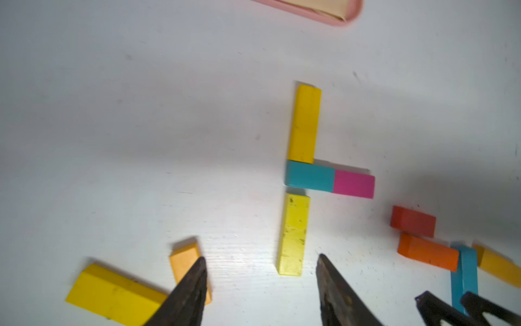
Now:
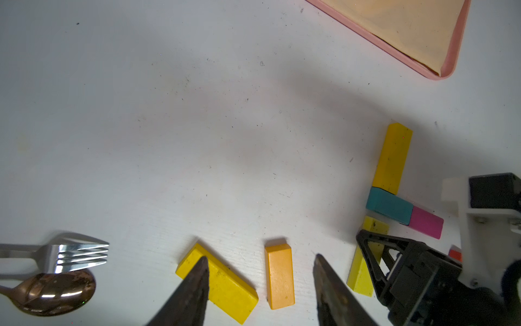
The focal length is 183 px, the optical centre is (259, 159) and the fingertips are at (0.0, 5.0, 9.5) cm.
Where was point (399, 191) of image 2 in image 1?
[316, 159]
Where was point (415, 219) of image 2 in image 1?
[340, 184]
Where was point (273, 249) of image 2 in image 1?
[178, 251]
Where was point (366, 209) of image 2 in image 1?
[285, 185]
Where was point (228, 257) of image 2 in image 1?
[132, 269]
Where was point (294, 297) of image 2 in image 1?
[212, 294]
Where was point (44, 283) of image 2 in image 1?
out of view
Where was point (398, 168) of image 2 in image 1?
[310, 133]
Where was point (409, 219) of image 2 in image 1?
[332, 185]
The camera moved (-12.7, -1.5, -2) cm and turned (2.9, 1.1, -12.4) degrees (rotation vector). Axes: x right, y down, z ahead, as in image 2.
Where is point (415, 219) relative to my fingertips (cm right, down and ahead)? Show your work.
Same point in image 1: (340, 184)
Lens distortion: small
Without the rotation = (340, 184) rotated by (-2.9, -1.1, 12.4) degrees = (328, 210)
Parallax in x = 328 - 415 = -87 px
Pixels from centre = 328 - 259 = 69 px
Depth = (focal length × move right - pixels from centre × move ahead) / parallax = (183 × (-12.7) - 69 × (-2)) / (-87) = (-2324.1 - (-138)) / (-87) = -2186.1 / (-87) = 25.1 cm
Right of the camera ≈ 21.4 cm
Down from the camera ≈ 7.7 cm
Offset = (right, down, depth) - fingertips = (21.4, 7.7, 25.1) - (0.0, 5.0, 9.5) = (21.4, 2.7, 15.6) cm
If I closed now, would that point be between the fingertips? no
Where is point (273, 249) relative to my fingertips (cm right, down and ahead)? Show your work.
Same point in image 1: (178, 251)
Lens distortion: small
Without the rotation = (178, 251) rotated by (-2.9, -1.1, 12.4) degrees = (152, 243)
Parallax in x = 152 - 273 = -121 px
Pixels from centre = 152 - 259 = -107 px
Depth = (focal length × move right - pixels from centre × move ahead) / parallax = (183 × (-12.7) - (-107) × (-2)) / (-121) = (-2324.1 - 214) / (-121) = -2538.1 / (-121) = 21.0 cm
Right of the camera ≈ 1.6 cm
Down from the camera ≈ 9.6 cm
Offset = (right, down, depth) - fingertips = (1.6, 9.6, 21.0) - (0.0, 5.0, 9.5) = (1.6, 4.6, 11.5) cm
If I closed now, would that point be between the fingertips? no
